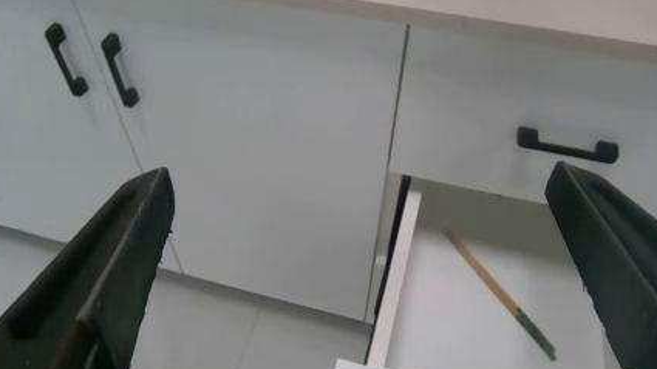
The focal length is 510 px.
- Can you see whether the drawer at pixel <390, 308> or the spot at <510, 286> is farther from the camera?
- The spot at <510, 286>.
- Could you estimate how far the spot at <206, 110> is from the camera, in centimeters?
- ~67cm.
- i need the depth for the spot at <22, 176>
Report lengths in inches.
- ~37in.
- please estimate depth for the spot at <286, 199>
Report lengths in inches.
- ~30in.
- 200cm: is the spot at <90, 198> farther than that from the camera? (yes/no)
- No.
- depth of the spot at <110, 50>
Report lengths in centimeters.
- ~61cm.
